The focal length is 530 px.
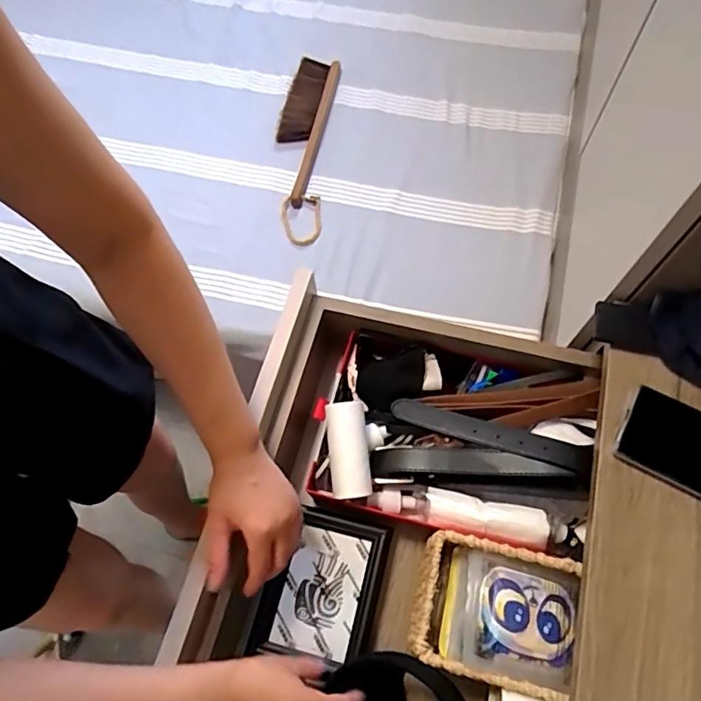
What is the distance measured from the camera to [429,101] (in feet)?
3.321

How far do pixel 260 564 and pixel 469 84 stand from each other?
98.7cm

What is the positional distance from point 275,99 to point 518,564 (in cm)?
92.4

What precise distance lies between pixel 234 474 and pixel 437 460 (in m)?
0.214

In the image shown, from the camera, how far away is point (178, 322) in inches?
16.97

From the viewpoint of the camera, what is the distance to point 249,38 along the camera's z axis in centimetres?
111.3

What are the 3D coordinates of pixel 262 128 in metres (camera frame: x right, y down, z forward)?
(-0.171, -0.431, 1.034)

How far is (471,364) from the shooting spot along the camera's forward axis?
62.7 centimetres

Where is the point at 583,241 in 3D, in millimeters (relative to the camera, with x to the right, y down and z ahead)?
(387, -181, 887)

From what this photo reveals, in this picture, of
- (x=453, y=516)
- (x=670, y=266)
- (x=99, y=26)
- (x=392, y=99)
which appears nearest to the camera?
(x=670, y=266)

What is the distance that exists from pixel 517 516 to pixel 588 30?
1.021 metres

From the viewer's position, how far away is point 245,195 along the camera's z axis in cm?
96.8

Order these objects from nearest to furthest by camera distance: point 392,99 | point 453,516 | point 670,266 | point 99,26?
1. point 670,266
2. point 453,516
3. point 392,99
4. point 99,26

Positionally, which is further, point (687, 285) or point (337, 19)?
point (337, 19)

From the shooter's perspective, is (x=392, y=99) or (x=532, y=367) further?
(x=392, y=99)

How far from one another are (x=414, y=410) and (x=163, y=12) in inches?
42.87

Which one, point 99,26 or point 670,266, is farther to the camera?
point 99,26

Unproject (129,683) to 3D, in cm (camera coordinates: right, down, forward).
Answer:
(-15.6, 23.5, 37.6)

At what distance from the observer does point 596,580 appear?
44.8cm

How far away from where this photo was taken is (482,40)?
1.080 metres

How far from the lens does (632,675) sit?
1.353 ft

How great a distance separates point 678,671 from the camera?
1.350ft

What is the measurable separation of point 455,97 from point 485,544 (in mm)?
892
